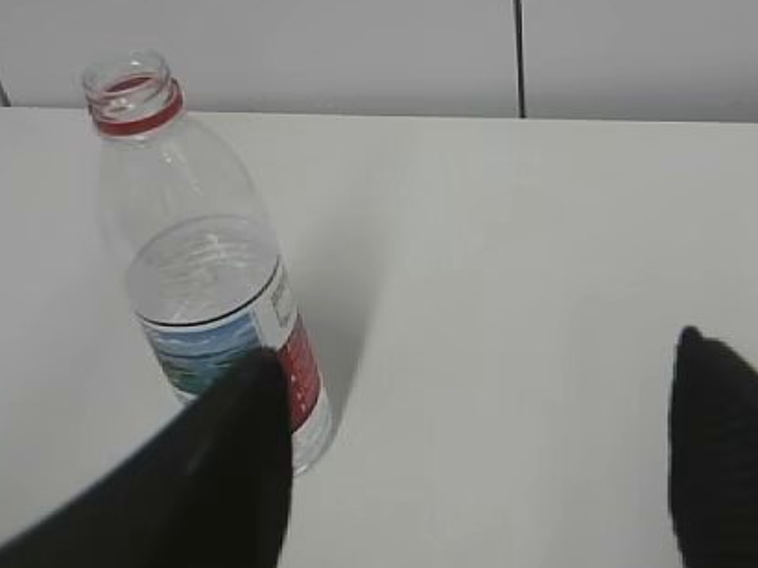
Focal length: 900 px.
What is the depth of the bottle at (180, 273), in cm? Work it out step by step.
Real size ≈ 6.0 cm
Edge pixels: (128, 291), (277, 242)
Apparent size = √((277 − 128)² + (291 − 242)²) = 157 px
Distance from the camera = focal length × real size / apparent size = 900 × 6.0 / 157 = 34.4 cm
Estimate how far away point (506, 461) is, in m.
0.441
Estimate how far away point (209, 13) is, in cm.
63.1
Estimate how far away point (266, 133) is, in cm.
65.1
